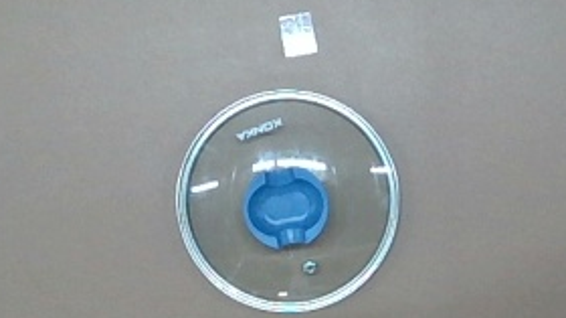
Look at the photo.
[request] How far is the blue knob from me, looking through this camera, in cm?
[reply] 57.3 cm.
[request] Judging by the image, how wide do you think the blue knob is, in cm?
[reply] 6.2 cm.
